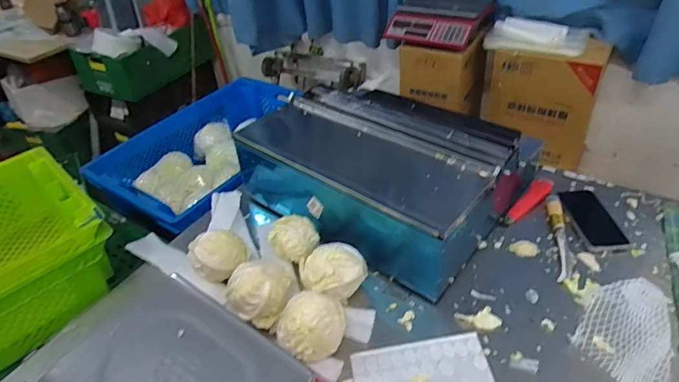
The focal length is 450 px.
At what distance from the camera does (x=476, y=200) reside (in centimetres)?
72.5

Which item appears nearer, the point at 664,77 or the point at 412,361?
the point at 412,361

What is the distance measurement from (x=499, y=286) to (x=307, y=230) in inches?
13.58

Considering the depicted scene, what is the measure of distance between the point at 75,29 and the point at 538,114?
75.23 inches

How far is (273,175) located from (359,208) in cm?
24.7

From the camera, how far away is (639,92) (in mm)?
1520

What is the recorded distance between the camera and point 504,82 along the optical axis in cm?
149.0

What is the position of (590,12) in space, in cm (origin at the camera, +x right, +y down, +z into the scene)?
(78.3, -55.5, 141.2)

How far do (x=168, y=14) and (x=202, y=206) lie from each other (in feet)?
4.739

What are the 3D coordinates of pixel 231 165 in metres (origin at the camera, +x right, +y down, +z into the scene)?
(-0.288, -0.068, 1.204)

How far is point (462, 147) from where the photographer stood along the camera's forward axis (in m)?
0.823

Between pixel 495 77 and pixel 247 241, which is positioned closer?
pixel 247 241

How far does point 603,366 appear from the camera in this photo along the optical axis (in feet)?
2.125

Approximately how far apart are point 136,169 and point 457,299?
2.819 feet

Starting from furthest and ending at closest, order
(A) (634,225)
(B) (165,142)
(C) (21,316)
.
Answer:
(B) (165,142) → (A) (634,225) → (C) (21,316)

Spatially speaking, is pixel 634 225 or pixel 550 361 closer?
pixel 550 361

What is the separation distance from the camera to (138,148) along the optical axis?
3.785ft

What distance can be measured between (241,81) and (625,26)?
3.823 feet

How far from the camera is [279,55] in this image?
79.57 inches

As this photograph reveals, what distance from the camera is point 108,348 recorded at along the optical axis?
60.0cm

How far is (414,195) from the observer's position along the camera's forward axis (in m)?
0.719

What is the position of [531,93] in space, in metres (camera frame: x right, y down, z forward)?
(0.628, -0.318, 1.479)

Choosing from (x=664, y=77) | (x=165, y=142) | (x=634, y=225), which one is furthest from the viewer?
(x=664, y=77)
